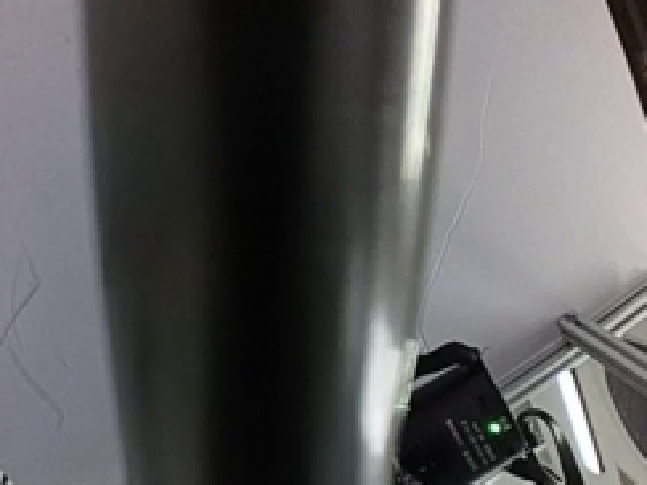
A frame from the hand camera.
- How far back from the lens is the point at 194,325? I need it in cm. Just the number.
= 3.6
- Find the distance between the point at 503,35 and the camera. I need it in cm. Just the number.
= 70.8
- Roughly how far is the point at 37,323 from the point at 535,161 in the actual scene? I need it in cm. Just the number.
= 59.9
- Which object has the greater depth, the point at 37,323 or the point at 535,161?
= point at 535,161
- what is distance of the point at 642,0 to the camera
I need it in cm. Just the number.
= 206.7
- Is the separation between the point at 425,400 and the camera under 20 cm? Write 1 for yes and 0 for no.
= 0
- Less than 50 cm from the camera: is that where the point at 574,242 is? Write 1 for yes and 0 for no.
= 0
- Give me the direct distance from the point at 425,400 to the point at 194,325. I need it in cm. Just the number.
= 27.8
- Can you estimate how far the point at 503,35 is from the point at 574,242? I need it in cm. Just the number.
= 27.9
